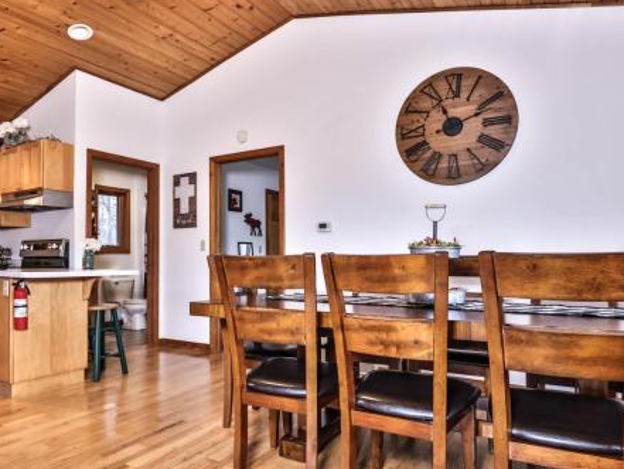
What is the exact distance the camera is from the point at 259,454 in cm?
227

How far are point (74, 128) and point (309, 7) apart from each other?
7.86 feet

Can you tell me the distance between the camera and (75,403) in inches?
115

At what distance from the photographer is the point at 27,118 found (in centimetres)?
473

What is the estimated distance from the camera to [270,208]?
6.74 meters

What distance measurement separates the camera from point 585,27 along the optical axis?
3.48 meters

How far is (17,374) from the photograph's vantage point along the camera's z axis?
300 centimetres

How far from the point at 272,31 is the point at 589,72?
265 cm

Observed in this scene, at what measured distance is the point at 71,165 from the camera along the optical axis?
4236 mm

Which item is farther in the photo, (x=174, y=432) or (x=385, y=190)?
(x=385, y=190)

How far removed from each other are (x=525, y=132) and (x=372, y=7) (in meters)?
1.58

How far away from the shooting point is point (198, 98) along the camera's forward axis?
5.01 metres

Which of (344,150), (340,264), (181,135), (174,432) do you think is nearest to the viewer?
(340,264)

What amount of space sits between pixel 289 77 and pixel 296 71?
84 millimetres

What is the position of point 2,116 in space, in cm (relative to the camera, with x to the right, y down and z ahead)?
(-329, -125, 477)

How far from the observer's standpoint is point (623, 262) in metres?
1.27

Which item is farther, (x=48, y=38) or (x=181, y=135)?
(x=181, y=135)

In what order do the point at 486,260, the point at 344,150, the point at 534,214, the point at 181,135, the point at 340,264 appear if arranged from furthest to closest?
1. the point at 181,135
2. the point at 344,150
3. the point at 534,214
4. the point at 340,264
5. the point at 486,260

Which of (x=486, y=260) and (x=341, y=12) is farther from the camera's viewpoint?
(x=341, y=12)

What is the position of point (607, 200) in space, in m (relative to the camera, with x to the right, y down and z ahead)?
(1.93, -0.21, 3.36)

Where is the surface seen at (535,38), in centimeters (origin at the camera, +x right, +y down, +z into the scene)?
(155, -136, 358)

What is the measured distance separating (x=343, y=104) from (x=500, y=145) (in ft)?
4.37

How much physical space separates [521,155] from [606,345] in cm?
249
